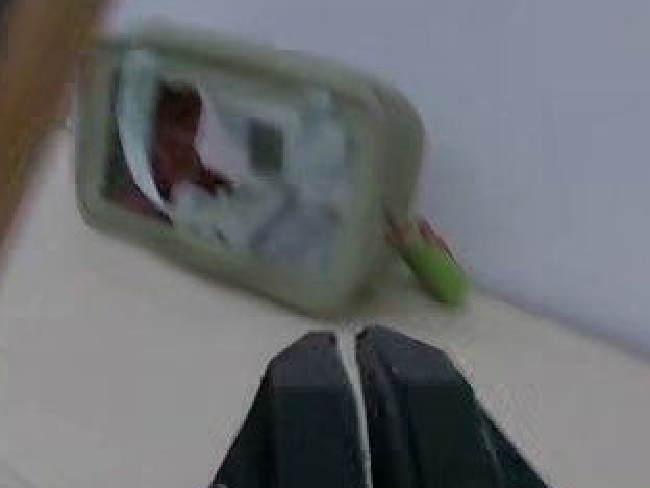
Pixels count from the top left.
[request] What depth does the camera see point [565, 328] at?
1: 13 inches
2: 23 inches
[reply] 2: 23 inches
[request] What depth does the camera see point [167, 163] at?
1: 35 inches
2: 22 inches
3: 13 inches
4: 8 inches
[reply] 2: 22 inches
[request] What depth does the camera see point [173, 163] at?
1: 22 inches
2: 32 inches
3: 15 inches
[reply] 1: 22 inches
